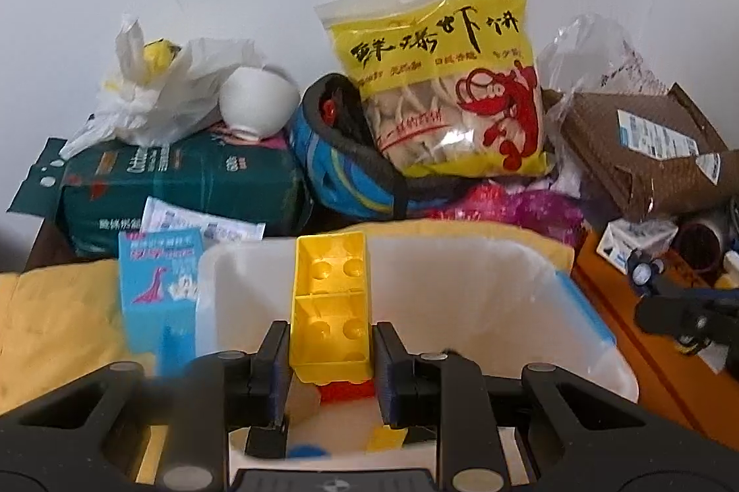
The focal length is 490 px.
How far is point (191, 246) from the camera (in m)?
0.45
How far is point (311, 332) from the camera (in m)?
0.15
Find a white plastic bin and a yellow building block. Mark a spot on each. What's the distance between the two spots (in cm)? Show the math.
White plastic bin: at (530, 282), depth ~ 39.4 cm
Yellow building block: at (332, 309), depth ~ 15.4 cm
Gap in the image plane ~ 16.9 cm
Depth gap = 39.4 - 15.4 = 24.0 cm
Total distance = sqrt(gap in the image plane**2 + depth gap**2) = sqrt(16.9**2 + 24.0**2) = 29.4 cm
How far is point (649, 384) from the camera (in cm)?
42.9
